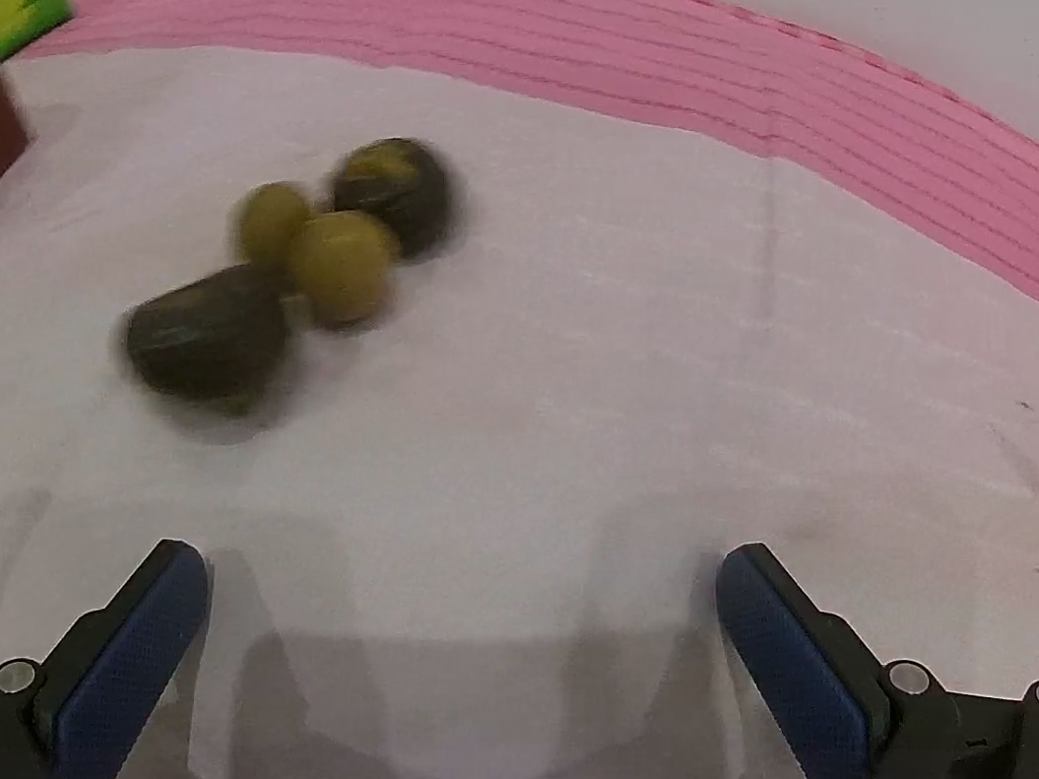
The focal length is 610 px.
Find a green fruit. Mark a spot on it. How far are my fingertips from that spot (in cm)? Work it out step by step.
Where the fingertips would meet: at (464, 537), depth ≈ 12.9 cm
Green fruit: at (340, 260), depth ≈ 13.1 cm
Forward = object depth − fingertip depth = 13.1 − 12.9 = 0.2 cm
Right of the fingertips ≈ -2.7 cm
Down from the fingertips ≈ -6.1 cm
Total distance = √(forward² + right² + down²) = √(0.2² + (-2.7)² + (-6.1)²) = 6.7 cm
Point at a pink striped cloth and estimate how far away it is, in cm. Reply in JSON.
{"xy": [603, 42], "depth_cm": 22.8}
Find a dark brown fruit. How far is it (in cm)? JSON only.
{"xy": [209, 340], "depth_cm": 11.1}
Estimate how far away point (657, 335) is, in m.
0.143
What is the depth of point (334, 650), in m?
0.104
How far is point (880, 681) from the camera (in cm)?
5.9
